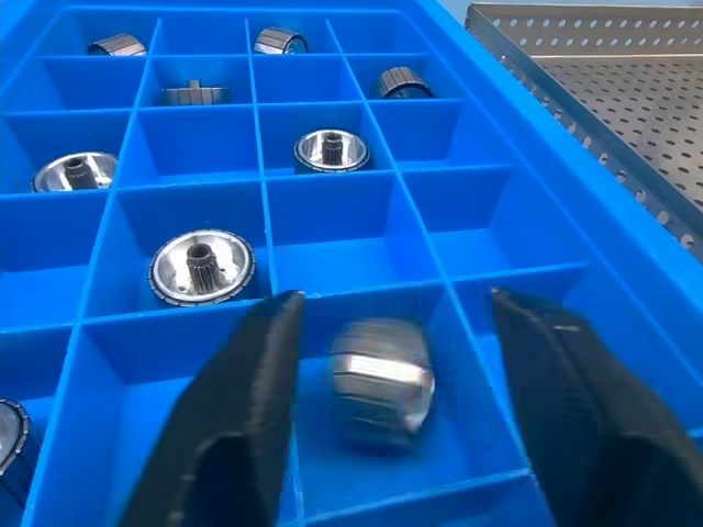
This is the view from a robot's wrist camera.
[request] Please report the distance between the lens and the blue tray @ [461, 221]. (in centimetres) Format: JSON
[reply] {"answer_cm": 19}
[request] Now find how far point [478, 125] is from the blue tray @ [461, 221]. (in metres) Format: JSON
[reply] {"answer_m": 0.05}
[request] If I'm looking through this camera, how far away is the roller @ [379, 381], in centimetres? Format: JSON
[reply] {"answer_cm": 12}
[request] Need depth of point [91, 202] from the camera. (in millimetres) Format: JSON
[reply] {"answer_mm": 148}
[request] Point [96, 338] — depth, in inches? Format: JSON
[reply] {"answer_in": 4}
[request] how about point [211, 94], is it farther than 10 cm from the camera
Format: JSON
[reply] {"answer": true}
